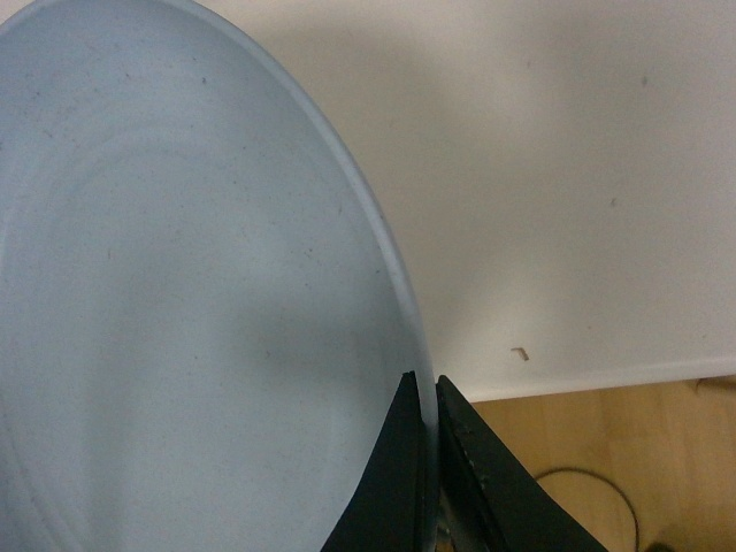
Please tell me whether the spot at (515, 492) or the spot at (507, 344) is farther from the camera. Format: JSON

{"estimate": "spot at (507, 344)"}

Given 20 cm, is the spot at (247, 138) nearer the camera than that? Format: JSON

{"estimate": true}

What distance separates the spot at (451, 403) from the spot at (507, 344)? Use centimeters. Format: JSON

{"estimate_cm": 15.2}

